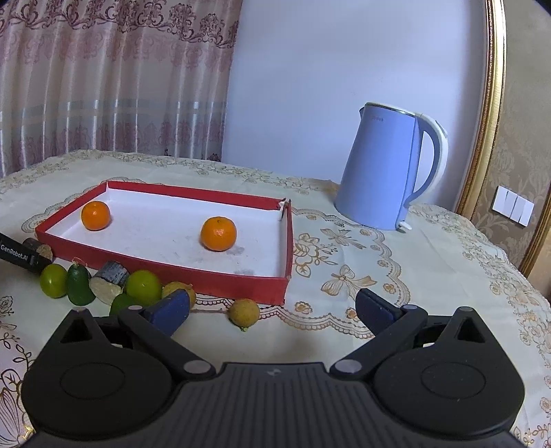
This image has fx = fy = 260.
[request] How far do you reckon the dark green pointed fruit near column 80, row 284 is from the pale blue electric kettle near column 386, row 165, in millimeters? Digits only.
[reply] 467
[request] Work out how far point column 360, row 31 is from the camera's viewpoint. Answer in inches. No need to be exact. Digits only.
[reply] 32
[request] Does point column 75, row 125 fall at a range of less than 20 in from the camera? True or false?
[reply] false
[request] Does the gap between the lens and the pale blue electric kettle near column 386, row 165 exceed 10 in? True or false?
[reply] true
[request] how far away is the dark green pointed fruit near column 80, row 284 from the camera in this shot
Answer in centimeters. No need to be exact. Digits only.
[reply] 18
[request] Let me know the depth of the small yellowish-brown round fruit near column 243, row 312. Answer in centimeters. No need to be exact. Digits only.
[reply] 20
